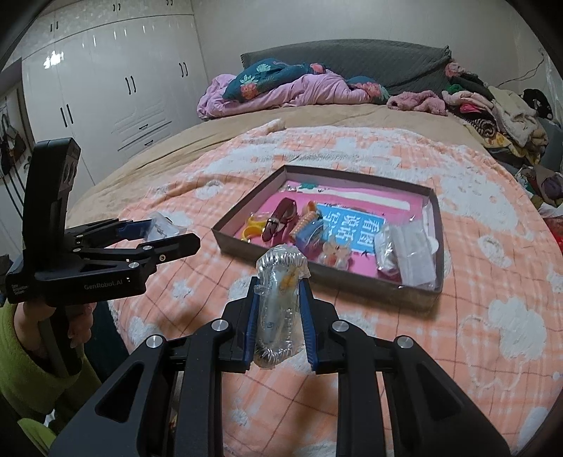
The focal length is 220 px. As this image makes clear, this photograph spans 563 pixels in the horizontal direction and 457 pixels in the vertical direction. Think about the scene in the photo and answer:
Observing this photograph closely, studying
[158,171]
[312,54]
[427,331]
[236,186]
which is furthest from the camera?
[312,54]

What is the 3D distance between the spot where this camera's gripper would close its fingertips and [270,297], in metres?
0.023

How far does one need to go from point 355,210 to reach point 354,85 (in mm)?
1403

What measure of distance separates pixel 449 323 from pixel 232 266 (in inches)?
11.47

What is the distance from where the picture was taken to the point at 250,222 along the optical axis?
0.334 m

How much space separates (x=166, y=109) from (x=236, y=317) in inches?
108.64

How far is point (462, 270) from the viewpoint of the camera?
0.209 meters

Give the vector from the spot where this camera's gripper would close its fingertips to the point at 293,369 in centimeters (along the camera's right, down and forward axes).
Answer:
(1.3, 10.1, 5.4)

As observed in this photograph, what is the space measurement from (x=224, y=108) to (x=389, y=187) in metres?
1.534

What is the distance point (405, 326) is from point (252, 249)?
0.679 ft

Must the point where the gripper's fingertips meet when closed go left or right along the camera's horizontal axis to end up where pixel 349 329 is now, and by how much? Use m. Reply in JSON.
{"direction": "right", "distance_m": 0.026}

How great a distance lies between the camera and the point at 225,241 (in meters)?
0.298

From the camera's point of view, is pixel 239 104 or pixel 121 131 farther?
pixel 121 131

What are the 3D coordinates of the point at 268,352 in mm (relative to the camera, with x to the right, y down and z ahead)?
(-6, 62, 98)

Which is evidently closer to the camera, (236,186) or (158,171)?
(236,186)

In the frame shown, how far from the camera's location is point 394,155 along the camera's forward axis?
1.686ft

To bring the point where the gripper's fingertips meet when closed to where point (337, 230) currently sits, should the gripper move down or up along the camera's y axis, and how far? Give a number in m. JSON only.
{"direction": "up", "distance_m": 0.037}

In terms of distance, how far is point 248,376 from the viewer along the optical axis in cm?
18.3

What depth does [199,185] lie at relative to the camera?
50.2 cm

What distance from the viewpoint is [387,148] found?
0.559 m

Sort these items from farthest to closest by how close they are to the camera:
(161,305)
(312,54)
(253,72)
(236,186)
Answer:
(312,54)
(253,72)
(236,186)
(161,305)

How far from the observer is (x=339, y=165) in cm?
47.7

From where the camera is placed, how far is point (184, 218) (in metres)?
0.413

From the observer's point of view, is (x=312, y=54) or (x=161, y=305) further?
(x=312, y=54)

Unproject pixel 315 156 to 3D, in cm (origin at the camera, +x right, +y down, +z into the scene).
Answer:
(9.2, -19.4, 53.1)

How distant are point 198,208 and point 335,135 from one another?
52.2 cm

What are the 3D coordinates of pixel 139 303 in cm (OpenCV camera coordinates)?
(-21.9, 11.3, 27.3)
